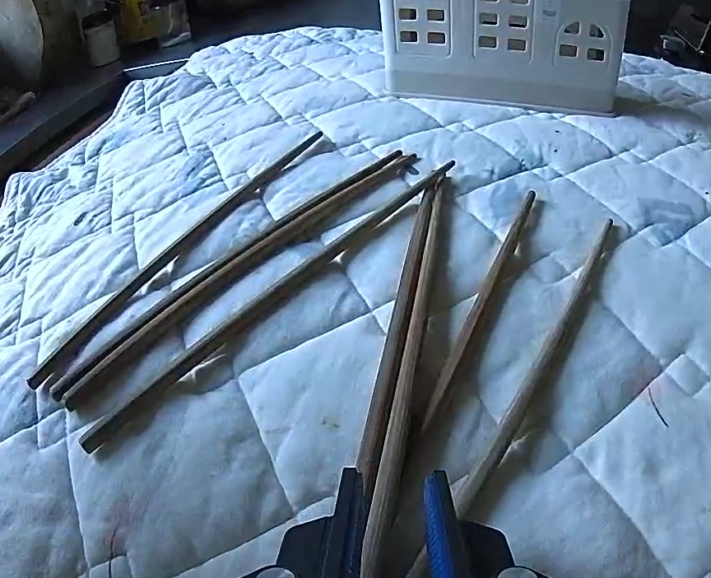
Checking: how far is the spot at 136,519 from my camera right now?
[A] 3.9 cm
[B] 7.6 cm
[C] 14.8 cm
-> C
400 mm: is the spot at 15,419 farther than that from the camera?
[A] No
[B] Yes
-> A
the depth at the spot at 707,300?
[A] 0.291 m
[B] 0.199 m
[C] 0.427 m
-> B
